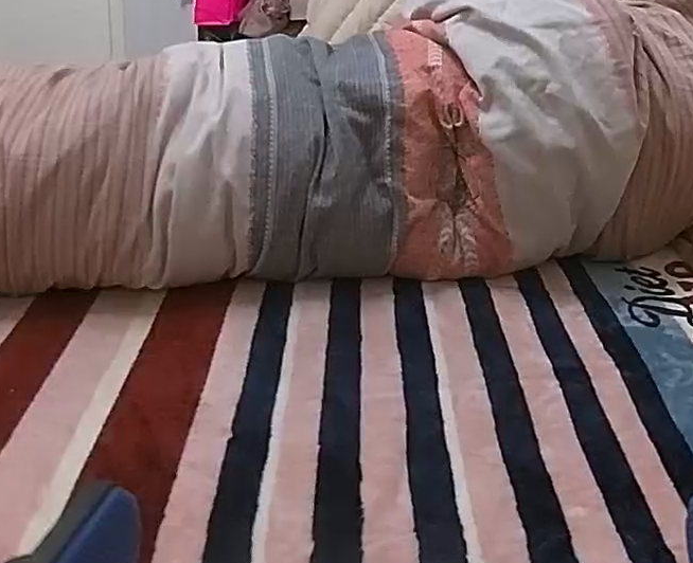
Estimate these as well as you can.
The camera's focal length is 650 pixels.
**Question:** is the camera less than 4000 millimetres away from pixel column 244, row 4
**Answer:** Yes.

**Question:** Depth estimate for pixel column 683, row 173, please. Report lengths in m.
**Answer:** 0.641

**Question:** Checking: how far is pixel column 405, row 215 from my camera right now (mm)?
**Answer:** 660

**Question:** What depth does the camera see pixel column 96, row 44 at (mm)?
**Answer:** 2954

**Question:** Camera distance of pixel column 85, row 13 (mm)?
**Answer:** 2877

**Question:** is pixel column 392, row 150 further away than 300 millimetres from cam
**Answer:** Yes.

